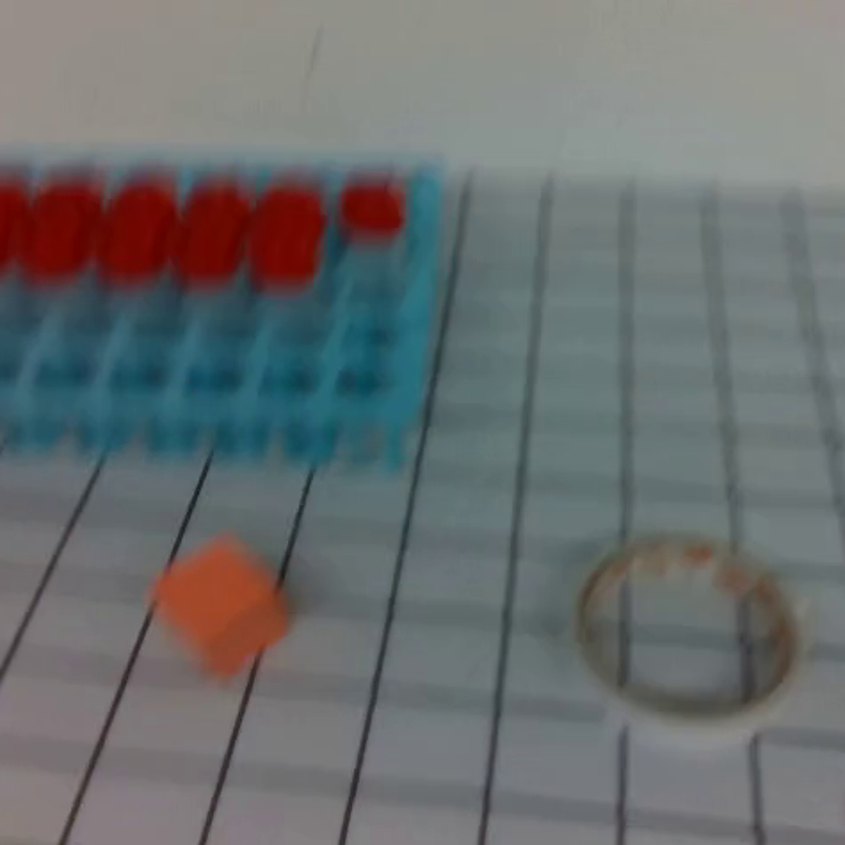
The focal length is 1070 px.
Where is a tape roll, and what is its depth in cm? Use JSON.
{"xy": [696, 721], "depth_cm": 39.8}
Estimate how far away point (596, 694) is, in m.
0.416
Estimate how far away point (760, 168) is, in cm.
63.8
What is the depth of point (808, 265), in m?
0.595
